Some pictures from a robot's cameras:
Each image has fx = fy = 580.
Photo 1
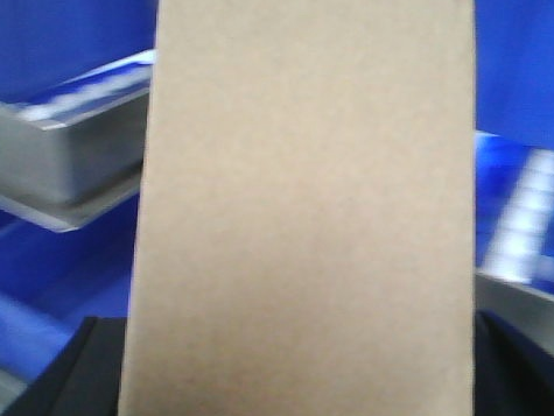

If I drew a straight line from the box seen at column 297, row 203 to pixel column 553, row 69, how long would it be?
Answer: Around 20.1 in, point to point.
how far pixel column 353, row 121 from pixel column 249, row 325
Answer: My estimate is 1.3 in.
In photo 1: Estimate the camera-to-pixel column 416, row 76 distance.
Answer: Pixel column 416, row 76 sits about 3.3 in away.
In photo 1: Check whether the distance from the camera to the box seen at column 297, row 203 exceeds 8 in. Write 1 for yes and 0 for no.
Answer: 0
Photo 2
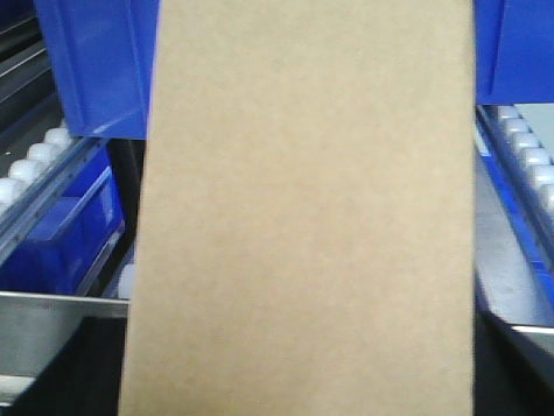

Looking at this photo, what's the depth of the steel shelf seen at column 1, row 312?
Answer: The depth is 13.7 in.
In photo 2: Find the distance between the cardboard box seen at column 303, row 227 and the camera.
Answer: Somewhere near 3.3 in.
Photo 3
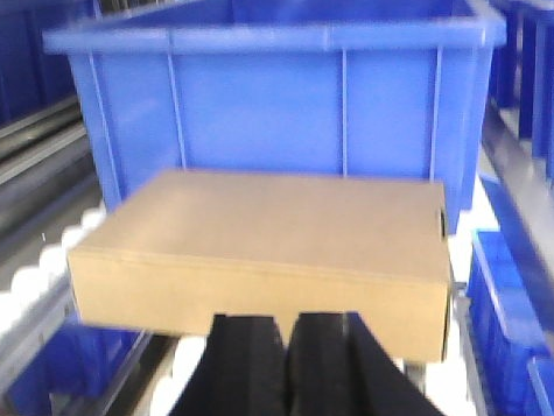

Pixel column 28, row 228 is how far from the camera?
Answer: 23.2 in or so.
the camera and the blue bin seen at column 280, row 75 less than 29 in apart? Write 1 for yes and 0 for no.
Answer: 1
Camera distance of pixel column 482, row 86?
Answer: Roughly 16.8 in from the viewpoint.
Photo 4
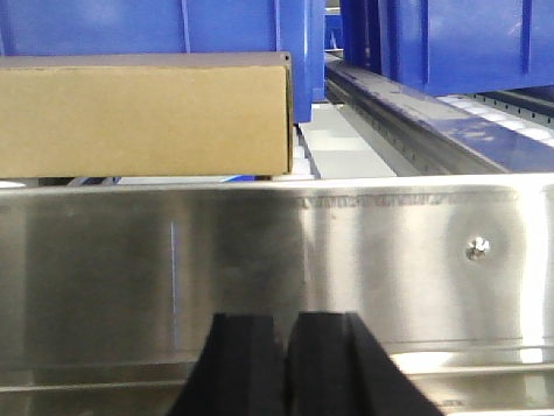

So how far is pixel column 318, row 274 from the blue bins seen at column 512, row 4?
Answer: Around 18.0 in.
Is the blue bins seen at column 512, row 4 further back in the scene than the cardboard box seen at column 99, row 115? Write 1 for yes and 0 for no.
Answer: 1
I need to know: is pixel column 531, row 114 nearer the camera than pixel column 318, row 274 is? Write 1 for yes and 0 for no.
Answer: 0
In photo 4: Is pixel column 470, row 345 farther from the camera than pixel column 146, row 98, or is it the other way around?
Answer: pixel column 146, row 98
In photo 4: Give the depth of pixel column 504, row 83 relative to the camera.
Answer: Depth: 22.8 in.
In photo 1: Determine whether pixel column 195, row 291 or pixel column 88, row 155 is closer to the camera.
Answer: Pixel column 195, row 291.
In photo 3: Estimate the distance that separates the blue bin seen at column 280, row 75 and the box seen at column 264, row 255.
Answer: About 6.5 in apart.
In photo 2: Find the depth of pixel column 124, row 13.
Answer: Its depth is about 20.2 in.
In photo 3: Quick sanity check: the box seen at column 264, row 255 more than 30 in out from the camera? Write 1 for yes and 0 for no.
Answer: 0
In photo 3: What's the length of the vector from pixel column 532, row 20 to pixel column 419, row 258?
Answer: They're about 14.5 in apart.
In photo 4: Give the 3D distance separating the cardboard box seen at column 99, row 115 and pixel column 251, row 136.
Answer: Best guess: 2.9 in.
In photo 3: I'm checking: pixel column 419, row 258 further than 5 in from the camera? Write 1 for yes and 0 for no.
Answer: 1
